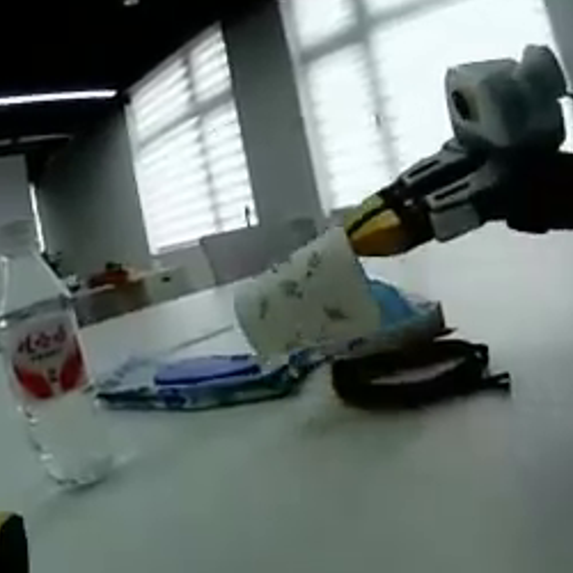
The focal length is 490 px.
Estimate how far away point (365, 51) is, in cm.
278.9
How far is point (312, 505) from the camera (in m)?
0.227
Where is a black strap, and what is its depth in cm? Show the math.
Pixel: (413, 377)
Opposite edges: (336, 391), (487, 361)
Size in the image = sqrt((487 - 336)^2 + (391 - 361)^2) = 154 px
Real size: about 11.7 cm
Depth = focal length * real size / size in the image = 490 * 11.7 / 154 = 37.2 cm
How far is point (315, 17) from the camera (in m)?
2.962
